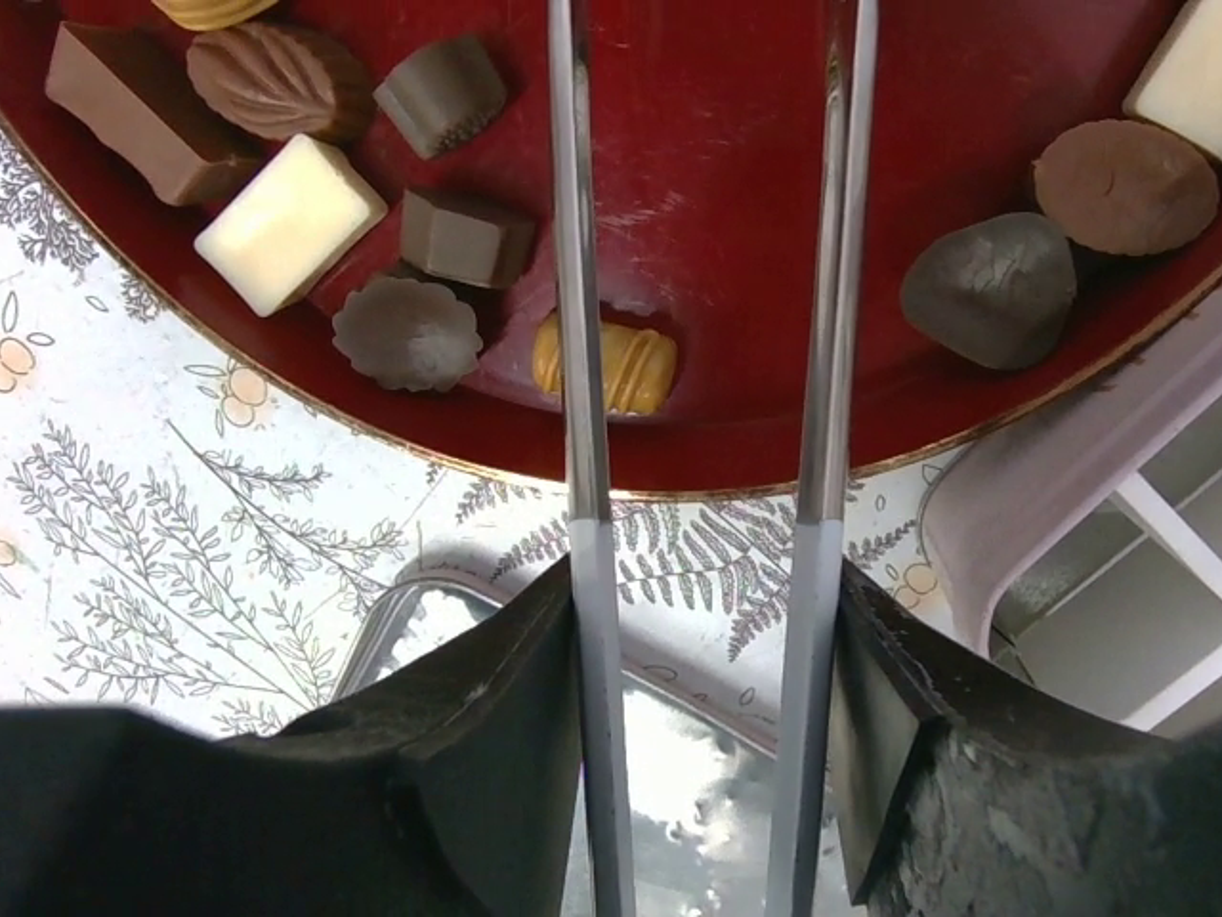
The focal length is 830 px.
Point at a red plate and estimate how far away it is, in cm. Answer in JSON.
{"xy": [1003, 71], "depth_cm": 17.0}
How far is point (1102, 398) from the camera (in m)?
0.164
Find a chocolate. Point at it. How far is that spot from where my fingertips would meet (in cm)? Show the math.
Where the fingertips would meet: pixel (705, 570), depth ≈ 14.9 cm
Chocolate: pixel (115, 81), depth ≈ 16.3 cm
Ahead = object depth - fingertip depth = 16.3 - 14.9 = 1.4 cm
Right of the fingertips ≈ -11.8 cm
Down from the fingertips ≈ -9.5 cm
Total distance = sqrt(ahead^2 + right^2 + down^2) = sqrt(1.4^2 + (-11.8)^2 + (-9.5)^2) = 15.2 cm
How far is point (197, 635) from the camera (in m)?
0.231
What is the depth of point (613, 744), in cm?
12.2
